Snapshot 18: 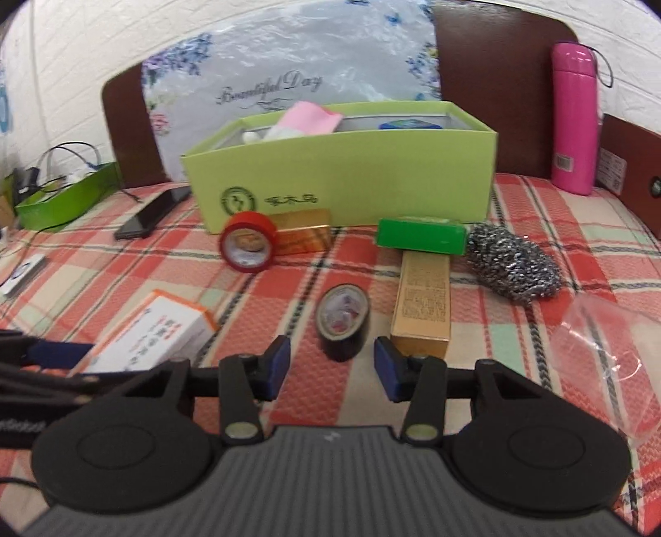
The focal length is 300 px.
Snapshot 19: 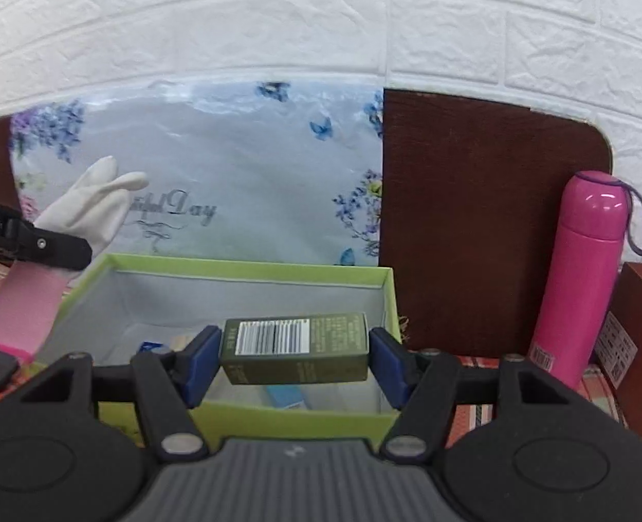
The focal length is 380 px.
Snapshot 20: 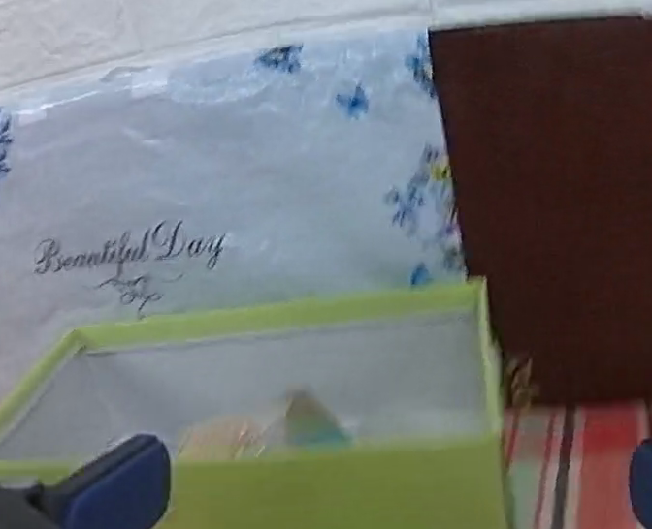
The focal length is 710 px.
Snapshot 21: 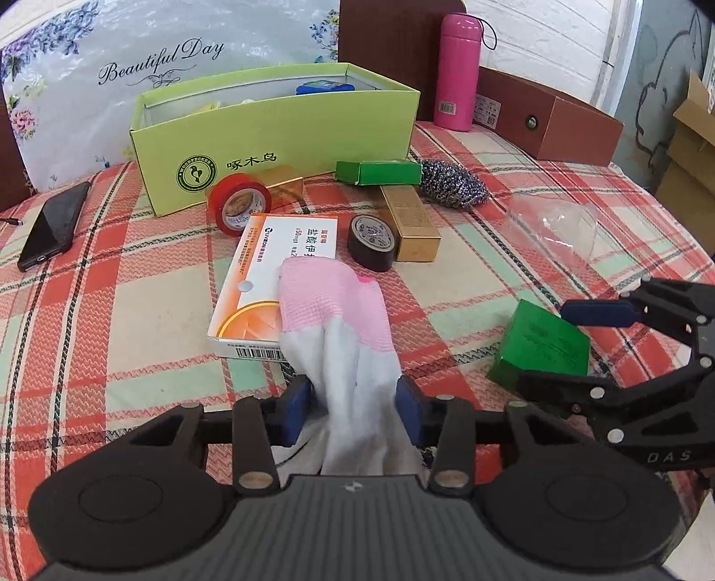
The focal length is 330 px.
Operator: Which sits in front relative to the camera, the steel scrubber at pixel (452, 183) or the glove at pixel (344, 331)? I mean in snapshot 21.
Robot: Of the steel scrubber at pixel (452, 183) and the glove at pixel (344, 331), the shallower in depth is the glove.
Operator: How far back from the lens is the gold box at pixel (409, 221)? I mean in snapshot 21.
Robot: The gold box at pixel (409, 221) appears at a camera distance of 23.8cm.
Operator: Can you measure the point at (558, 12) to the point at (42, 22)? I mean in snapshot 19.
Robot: The straight-line distance between the point at (558, 12) and the point at (42, 22) is 57.5cm.
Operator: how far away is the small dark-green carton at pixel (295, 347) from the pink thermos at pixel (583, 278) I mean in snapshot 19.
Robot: The pink thermos at pixel (583, 278) and the small dark-green carton at pixel (295, 347) are 24.9cm apart.
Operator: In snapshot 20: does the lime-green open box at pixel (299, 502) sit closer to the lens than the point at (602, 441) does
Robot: yes
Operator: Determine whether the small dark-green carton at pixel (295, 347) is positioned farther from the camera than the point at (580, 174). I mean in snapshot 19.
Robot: no
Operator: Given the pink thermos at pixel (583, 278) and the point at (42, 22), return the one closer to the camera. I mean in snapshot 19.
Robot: Between the pink thermos at pixel (583, 278) and the point at (42, 22), the one that comes first in depth is the pink thermos at pixel (583, 278).
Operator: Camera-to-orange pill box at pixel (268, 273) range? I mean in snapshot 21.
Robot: Seen from the camera, the orange pill box at pixel (268, 273) lies at a depth of 19.4cm.
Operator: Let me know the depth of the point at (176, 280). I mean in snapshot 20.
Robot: Relative to the camera, the point at (176, 280) sits at a depth of 50.0cm.
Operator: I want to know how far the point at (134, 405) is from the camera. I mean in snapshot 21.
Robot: The range from the camera to the point at (134, 405) is 14.8cm.
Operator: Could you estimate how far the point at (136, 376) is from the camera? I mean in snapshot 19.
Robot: The camera sees the point at (136, 376) at a depth of 7.9cm.
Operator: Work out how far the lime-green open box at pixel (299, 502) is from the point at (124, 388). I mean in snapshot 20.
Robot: A straight line from the lime-green open box at pixel (299, 502) to the point at (124, 388) would be 22.2cm long.
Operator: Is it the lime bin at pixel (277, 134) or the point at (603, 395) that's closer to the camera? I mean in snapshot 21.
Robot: Between the lime bin at pixel (277, 134) and the point at (603, 395), the one that comes first in depth is the point at (603, 395).
